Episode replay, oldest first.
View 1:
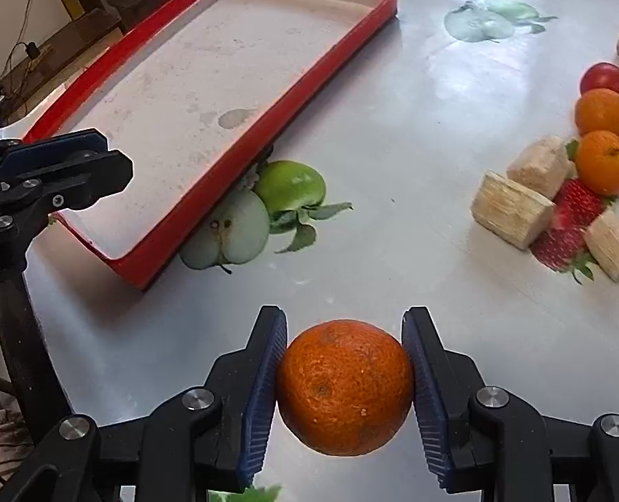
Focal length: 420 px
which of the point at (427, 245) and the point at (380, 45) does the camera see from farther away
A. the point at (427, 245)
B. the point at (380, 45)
B. the point at (380, 45)
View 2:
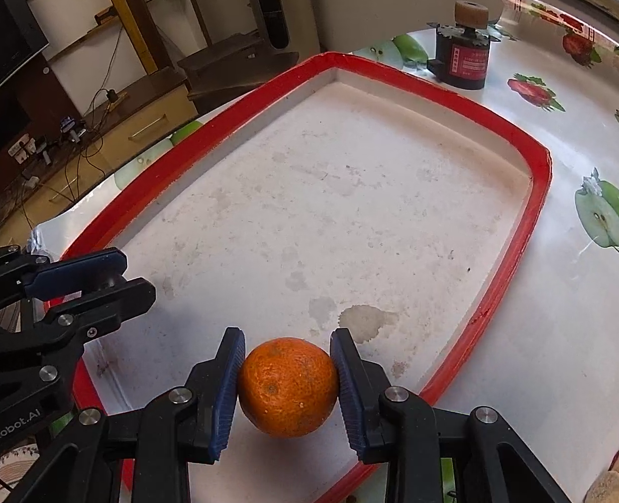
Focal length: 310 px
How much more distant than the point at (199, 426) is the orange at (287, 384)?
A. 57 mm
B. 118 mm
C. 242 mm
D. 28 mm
D. 28 mm
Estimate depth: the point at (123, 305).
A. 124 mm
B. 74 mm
A. 124 mm
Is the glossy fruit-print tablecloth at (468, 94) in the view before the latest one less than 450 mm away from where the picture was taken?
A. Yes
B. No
A. Yes
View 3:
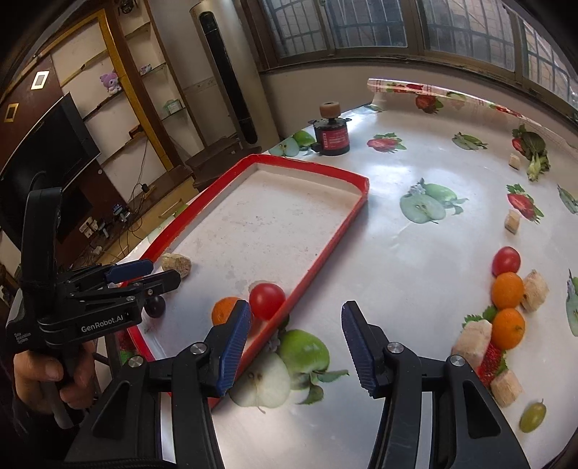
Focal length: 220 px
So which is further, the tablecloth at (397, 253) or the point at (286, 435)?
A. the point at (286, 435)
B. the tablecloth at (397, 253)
B. the tablecloth at (397, 253)
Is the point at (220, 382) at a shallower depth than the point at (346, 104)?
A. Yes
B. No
A. Yes
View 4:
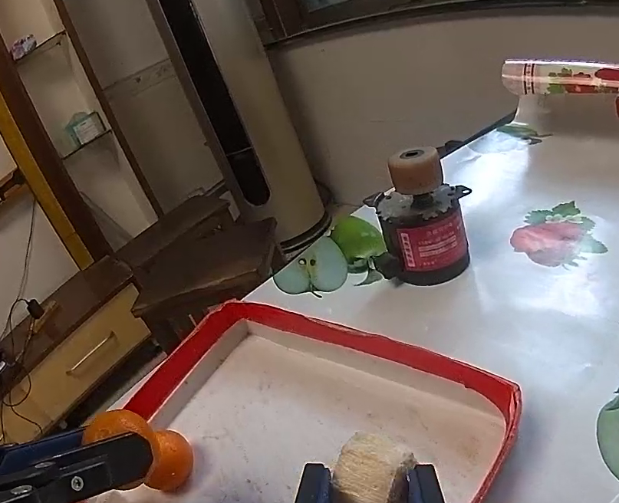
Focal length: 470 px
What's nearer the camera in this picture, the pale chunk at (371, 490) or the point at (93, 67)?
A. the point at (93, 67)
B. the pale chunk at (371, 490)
B. the pale chunk at (371, 490)
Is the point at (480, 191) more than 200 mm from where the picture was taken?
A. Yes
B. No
A. Yes
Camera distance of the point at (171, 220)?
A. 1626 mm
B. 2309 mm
A. 1626 mm
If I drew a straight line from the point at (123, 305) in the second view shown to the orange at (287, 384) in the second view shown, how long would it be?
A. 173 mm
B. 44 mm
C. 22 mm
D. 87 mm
D. 87 mm
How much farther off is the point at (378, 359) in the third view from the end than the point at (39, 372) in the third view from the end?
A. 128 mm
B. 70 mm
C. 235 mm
B. 70 mm
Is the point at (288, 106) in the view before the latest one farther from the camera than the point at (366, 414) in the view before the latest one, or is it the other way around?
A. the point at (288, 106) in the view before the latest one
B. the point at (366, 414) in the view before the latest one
A. the point at (288, 106) in the view before the latest one
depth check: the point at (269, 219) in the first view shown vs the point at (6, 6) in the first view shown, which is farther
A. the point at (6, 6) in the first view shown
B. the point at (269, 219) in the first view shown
A. the point at (6, 6) in the first view shown
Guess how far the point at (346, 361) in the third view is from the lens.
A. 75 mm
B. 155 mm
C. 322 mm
B. 155 mm
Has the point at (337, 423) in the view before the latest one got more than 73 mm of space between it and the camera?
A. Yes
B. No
A. Yes
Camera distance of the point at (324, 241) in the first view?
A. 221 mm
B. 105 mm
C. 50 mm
A. 221 mm
